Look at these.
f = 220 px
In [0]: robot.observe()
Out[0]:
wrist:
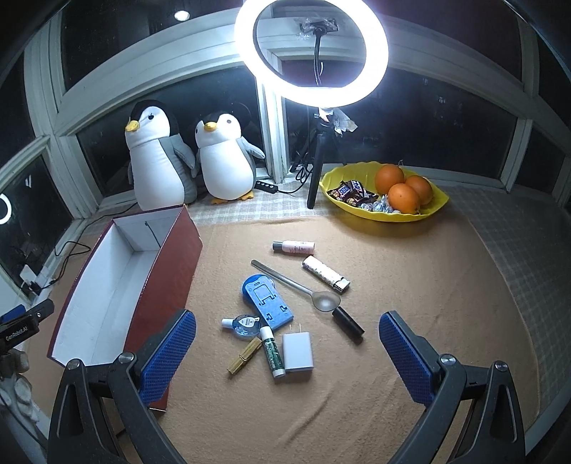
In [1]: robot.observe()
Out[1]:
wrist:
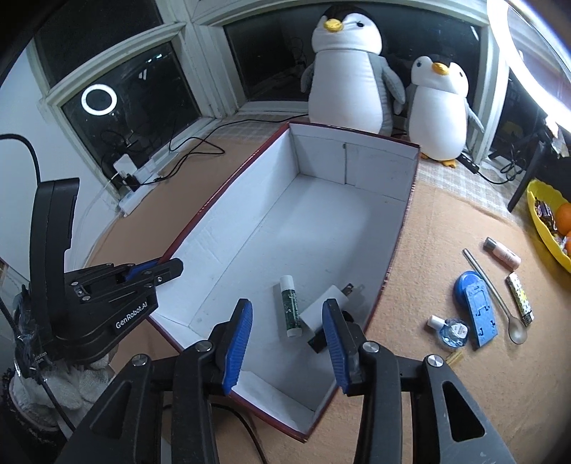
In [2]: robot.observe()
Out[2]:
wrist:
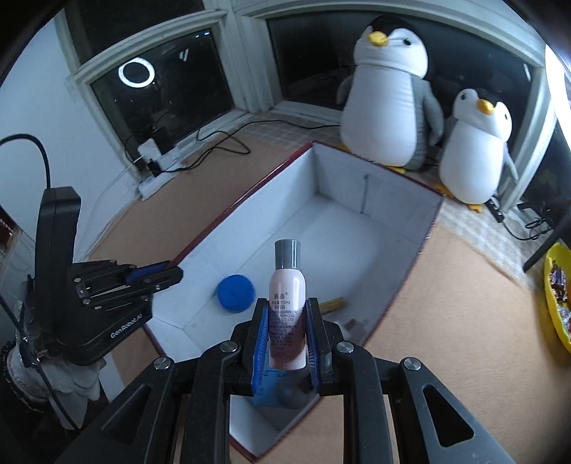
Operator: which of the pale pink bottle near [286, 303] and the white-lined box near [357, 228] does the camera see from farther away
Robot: the white-lined box
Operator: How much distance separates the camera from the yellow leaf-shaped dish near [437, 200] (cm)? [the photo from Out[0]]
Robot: approx. 41.6 cm
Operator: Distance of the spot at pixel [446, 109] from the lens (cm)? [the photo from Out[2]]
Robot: approx. 25.0 cm
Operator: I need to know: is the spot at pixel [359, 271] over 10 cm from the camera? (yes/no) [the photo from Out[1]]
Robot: yes
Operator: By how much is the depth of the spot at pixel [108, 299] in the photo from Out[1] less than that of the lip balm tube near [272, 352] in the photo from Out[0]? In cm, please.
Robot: 14.4 cm
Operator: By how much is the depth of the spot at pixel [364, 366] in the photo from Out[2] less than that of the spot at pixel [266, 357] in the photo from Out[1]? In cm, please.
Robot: 15.3 cm
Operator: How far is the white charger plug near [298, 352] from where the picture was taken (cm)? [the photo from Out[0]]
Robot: approx. 24.4 cm
